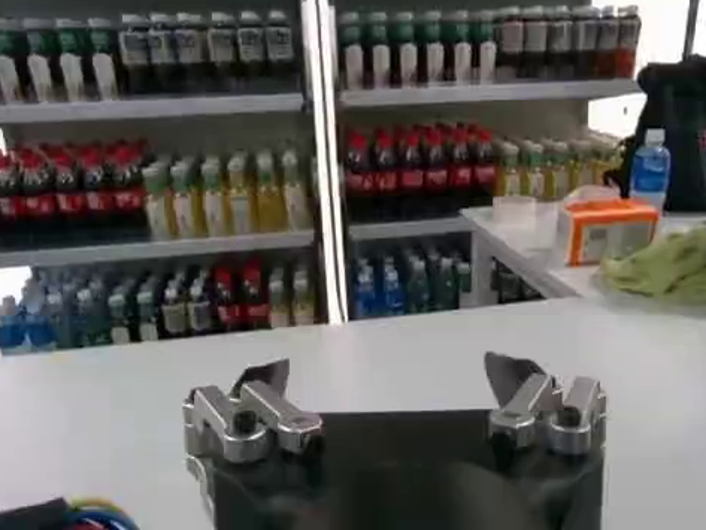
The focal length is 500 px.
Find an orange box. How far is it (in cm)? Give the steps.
Pixel: (606, 227)
Edges: (556, 234), (653, 229)
Size in the image = sqrt((653 - 556)**2 + (234 - 229)**2) = 97 px
Actual size ~ 15.5 cm
Depth = focal length * actual size / size in the image = 500 * 15.5 / 97 = 79.9 cm
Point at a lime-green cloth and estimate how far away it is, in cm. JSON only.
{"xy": [669, 270], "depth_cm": 68.9}
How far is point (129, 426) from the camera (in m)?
0.45
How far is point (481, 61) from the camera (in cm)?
134.5
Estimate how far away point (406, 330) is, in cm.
62.2
